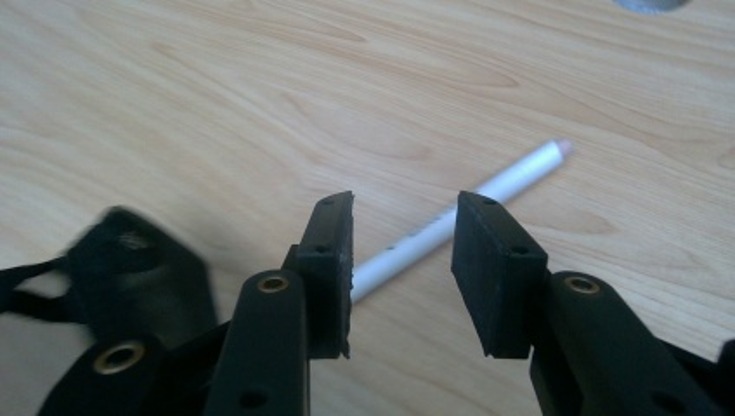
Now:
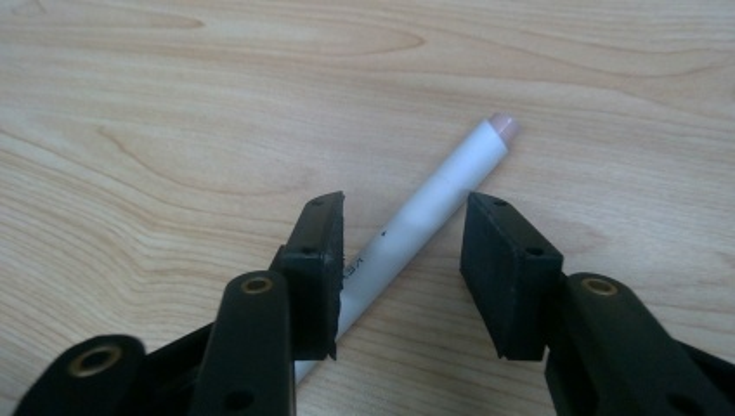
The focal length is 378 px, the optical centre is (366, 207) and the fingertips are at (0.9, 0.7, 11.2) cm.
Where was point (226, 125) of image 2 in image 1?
[373, 109]
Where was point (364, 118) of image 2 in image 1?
[469, 124]
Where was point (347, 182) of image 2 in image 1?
[451, 161]
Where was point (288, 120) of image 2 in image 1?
[416, 114]
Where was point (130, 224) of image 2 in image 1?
[299, 157]
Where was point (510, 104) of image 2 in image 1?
[570, 136]
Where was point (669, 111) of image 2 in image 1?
[674, 162]
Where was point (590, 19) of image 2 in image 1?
[634, 94]
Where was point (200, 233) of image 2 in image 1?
[346, 171]
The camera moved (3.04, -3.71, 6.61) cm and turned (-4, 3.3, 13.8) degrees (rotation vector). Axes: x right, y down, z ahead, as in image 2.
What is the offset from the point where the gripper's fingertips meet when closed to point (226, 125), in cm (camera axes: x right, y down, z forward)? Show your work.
Same point in image 1: (373, 109)
Lens distortion: small
Without the rotation = (373, 109) rotated by (4, -3.3, -13.8) degrees = (324, 84)
Shift in x = 324 - 226 = 98 px
Pixels from centre = 324 - 366 = -42 px
Depth = (focal length * move right - pixels from centre * move ahead) / shift = (378 * 3.04 - (-42) * 6.61) / 98 = (1149.12 - (-277.62)) / 98 = 1426.74 / 98 = 14.6 cm
Right of the camera = (x - centre x) * depth / focal length = (226 - 366) * 14.6 / 378 = -5.4 cm
Down from the camera = (y - centre y) * depth / focal length = (125 - 207) * 14.6 / 378 = -3.2 cm
Offset = (right, down, depth) - fingertips = (-5.4, -3.2, 14.6) - (0.9, 0.7, 11.2) = (-6.3, -3.9, 3.4) cm
Between the fingers? no
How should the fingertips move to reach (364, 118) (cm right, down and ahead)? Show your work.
Same point in image 1: (469, 124)
Lens distortion: small
Without the rotation = (469, 124) rotated by (4, -3.3, -13.8) degrees = (422, 77)
Shift in x = 422 - 364 = 58 px
Pixels from centre = 422 - 366 = 56 px
Depth = (focal length * move right - pixels from centre * move ahead) / shift = (378 * 3.04 - 56 * 6.61) / 58 = (1149.12 - 370.16) / 58 = 778.96 / 58 = 13.4 cm
Right of the camera = (x - centre x) * depth / focal length = (364 - 366) * 13.4 / 378 = -0.1 cm
Down from the camera = (y - centre y) * depth / focal length = (118 - 207) * 13.4 / 378 = -3.2 cm
Offset = (right, down, depth) - fingertips = (-0.1, -3.2, 13.4) - (0.9, 0.7, 11.2) = (-1.0, -3.9, 2.2) cm
Between the fingers? no
